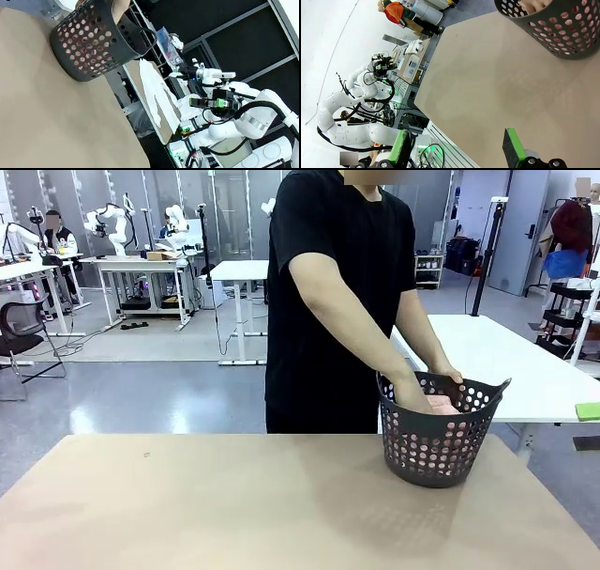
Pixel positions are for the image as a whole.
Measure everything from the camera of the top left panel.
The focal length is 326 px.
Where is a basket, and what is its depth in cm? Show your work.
Position in the image: (90, 41)
Endpoints: (74, 10), (120, 65)
Apparent size = √((120 - 74)² + (65 - 10)²) = 72 px
Actual size ≈ 19.7 cm
Distance from the camera = focal length × actual size / apparent size = 326 × 19.7 / 72 = 89.2 cm
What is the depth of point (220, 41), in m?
4.487
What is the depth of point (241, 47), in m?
4.419
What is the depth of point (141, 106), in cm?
210.3
